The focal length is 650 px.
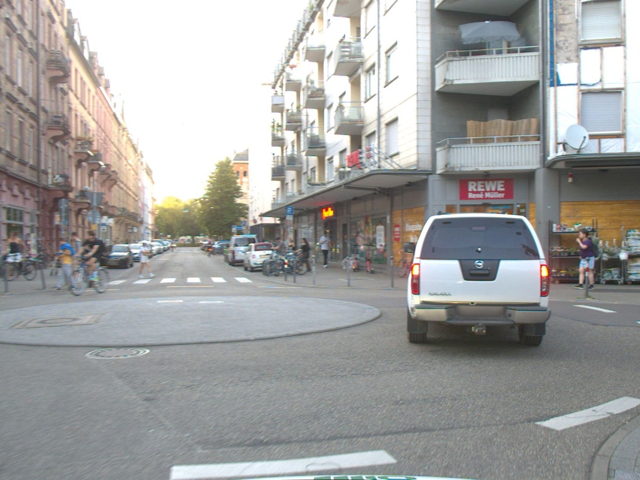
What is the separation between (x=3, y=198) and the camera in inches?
1149

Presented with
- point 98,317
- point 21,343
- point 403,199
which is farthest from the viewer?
point 403,199

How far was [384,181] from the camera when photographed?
24548mm

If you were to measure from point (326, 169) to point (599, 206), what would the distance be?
18.9 metres

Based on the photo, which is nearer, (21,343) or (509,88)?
(21,343)

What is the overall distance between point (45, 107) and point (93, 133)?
20.3 meters

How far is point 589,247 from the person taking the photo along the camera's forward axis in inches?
697

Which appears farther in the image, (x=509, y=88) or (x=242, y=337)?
(x=509, y=88)

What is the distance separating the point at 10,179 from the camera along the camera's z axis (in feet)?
101

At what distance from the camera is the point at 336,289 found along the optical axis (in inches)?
762

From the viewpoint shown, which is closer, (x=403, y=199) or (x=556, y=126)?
(x=556, y=126)

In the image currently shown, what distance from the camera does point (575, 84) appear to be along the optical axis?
67.0ft

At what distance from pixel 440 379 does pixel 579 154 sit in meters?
13.6

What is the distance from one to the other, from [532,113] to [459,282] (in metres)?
15.2

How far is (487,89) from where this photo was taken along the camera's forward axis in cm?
2204

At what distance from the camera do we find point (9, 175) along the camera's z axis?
30179 mm

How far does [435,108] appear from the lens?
22424mm

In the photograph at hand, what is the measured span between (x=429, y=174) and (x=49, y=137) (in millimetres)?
25951

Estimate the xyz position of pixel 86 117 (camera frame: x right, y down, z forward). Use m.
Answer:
(-19.53, -9.80, 54.23)

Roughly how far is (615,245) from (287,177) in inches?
1354

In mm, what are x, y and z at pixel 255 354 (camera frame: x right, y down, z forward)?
(-808, 1381, 8193)

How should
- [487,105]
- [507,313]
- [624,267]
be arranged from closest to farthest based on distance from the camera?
[507,313] → [624,267] → [487,105]

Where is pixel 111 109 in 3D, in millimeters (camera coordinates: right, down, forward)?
(-22657, -13566, 70474)
